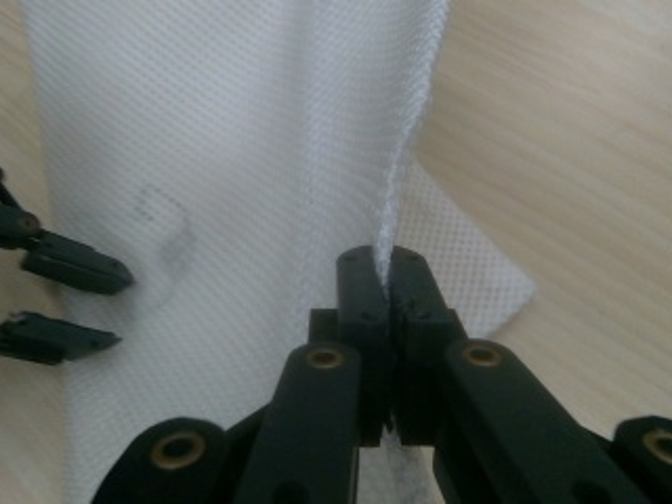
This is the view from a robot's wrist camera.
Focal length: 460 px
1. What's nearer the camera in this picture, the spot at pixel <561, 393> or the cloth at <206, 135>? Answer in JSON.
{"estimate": "spot at pixel <561, 393>"}
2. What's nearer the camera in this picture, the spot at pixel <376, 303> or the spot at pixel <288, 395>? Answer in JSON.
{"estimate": "spot at pixel <288, 395>"}
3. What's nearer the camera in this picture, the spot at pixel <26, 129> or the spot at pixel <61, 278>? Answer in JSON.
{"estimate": "spot at pixel <61, 278>"}
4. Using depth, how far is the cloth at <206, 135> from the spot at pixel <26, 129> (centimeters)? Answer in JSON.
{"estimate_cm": 11.5}
